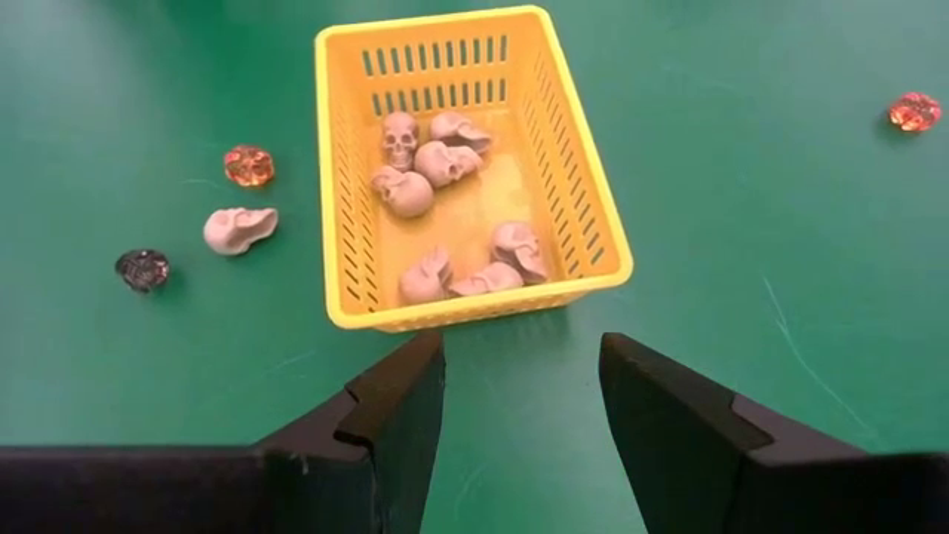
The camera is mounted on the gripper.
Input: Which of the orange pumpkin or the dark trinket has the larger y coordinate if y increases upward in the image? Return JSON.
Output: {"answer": "the orange pumpkin"}
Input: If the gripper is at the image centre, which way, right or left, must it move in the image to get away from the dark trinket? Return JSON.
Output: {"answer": "right"}
